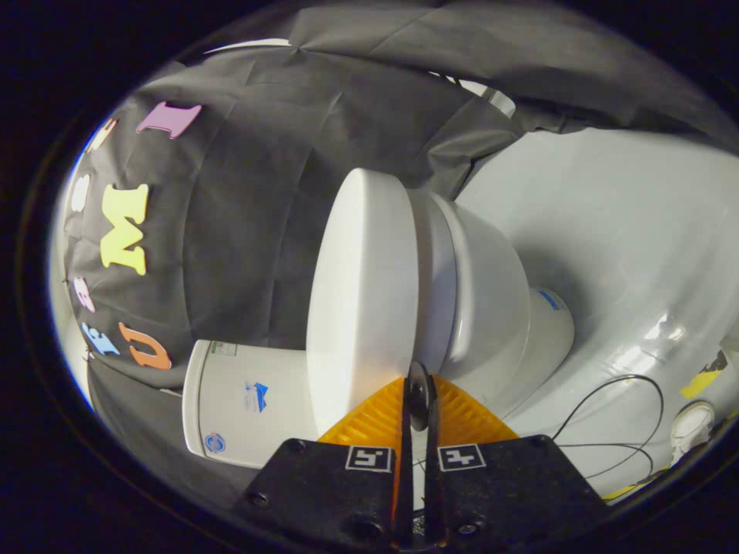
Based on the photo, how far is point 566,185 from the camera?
0.364 meters

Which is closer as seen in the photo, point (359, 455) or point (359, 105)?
point (359, 455)

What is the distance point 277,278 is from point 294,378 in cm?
59.6

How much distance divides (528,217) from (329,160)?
27.85 inches

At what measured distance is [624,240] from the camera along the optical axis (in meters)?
0.225

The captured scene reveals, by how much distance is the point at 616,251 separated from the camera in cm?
23.9

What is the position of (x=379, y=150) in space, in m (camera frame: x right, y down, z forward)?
(0.014, -0.530, 0.799)

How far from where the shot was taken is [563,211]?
36.6 cm

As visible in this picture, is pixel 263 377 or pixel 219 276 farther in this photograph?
pixel 219 276

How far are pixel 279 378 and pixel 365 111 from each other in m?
0.954

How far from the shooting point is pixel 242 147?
2.249 ft

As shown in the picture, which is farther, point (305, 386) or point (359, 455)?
point (305, 386)

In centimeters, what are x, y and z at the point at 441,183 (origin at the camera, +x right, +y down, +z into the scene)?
(26.3, -42.0, 87.0)

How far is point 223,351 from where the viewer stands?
50.8 centimetres

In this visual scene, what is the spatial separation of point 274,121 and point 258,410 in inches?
38.58

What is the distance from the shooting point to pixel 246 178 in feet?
2.488

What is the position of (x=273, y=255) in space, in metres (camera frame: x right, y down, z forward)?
(-0.392, -0.097, 0.950)

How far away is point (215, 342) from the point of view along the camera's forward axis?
52.0 cm

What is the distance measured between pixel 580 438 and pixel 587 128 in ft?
2.348

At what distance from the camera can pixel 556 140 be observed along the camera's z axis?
38.9cm

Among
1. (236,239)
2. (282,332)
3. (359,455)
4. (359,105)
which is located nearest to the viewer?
(359,455)

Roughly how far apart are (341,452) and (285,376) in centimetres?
51.4

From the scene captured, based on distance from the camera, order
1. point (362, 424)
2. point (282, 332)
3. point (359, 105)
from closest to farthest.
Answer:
point (362, 424) < point (359, 105) < point (282, 332)
